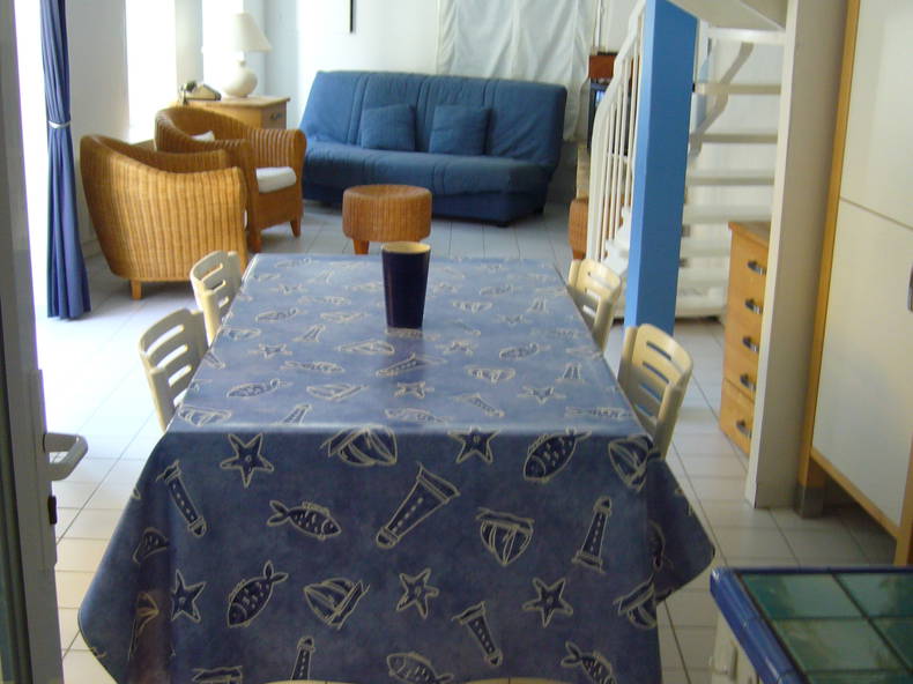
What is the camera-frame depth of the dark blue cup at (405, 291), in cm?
278.7
